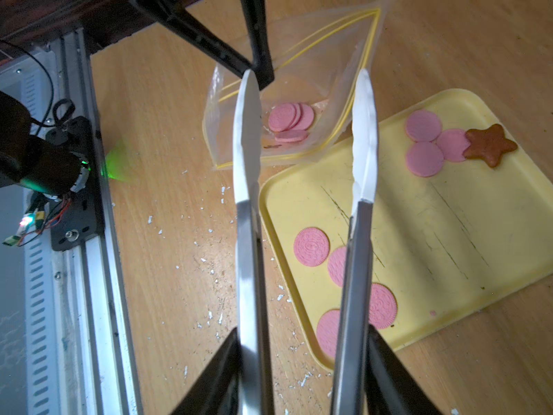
In a mirror-image copy of the picture, is the brown star cookie located at (490, 144) farther left than the round pink cookie located at (310, 244)?
Answer: Yes
If a tool sweeps the round pink cookie located at (310, 244) rightward in the camera image, does the round pink cookie located at (310, 244) get closer to the brown star cookie located at (490, 144)?
Answer: Yes
